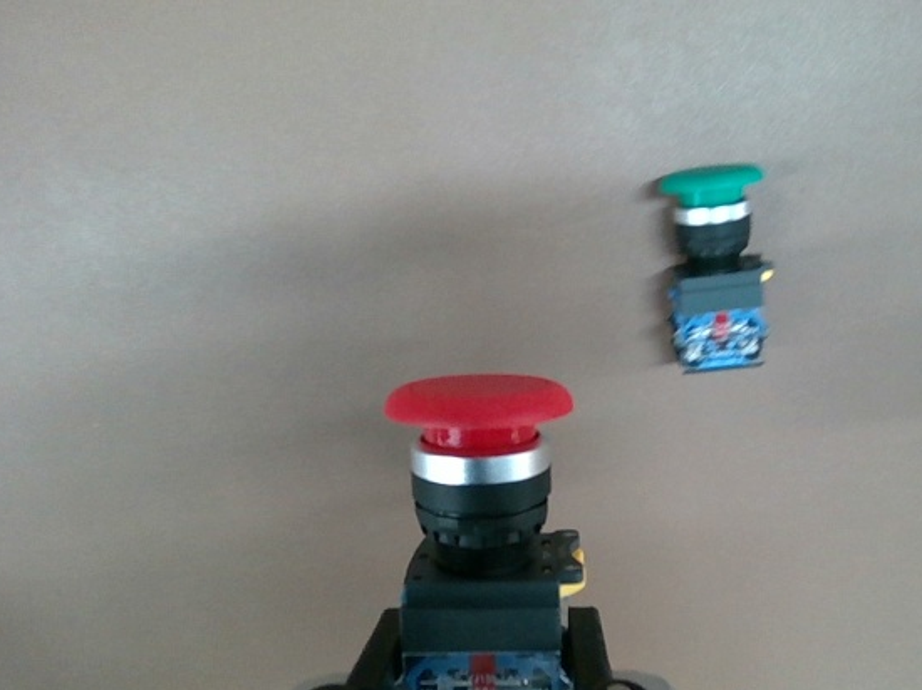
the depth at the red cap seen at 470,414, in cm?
13.1 centimetres
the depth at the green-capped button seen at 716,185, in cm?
24.0 centimetres
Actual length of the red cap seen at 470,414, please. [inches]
1.5 inches
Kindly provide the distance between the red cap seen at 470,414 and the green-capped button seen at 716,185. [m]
0.159 metres
